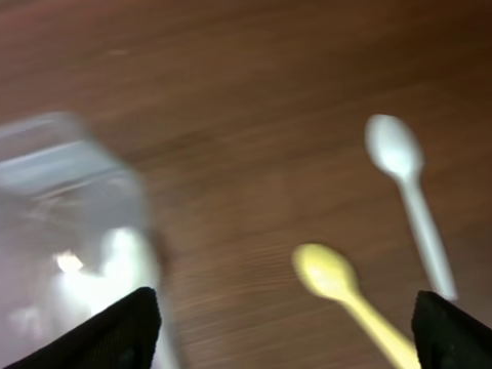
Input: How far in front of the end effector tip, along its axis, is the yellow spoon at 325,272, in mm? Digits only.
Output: 152
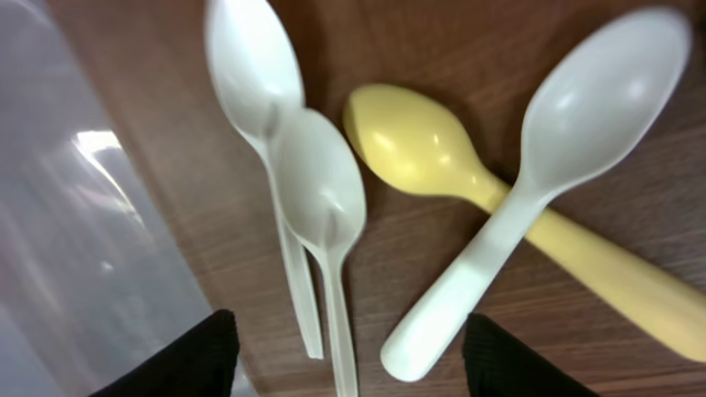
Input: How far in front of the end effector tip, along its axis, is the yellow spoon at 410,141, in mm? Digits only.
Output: 54
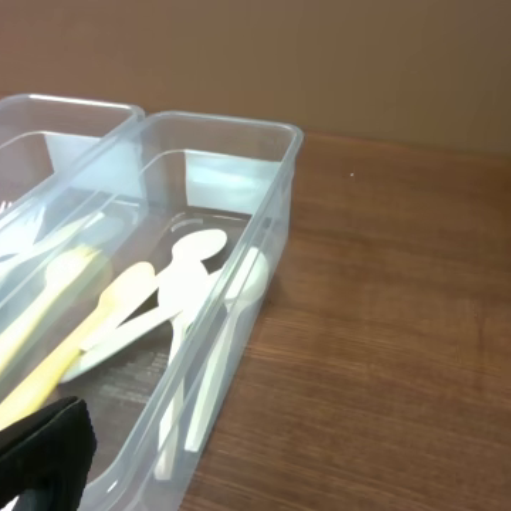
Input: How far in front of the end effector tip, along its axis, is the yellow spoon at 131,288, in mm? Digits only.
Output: 221
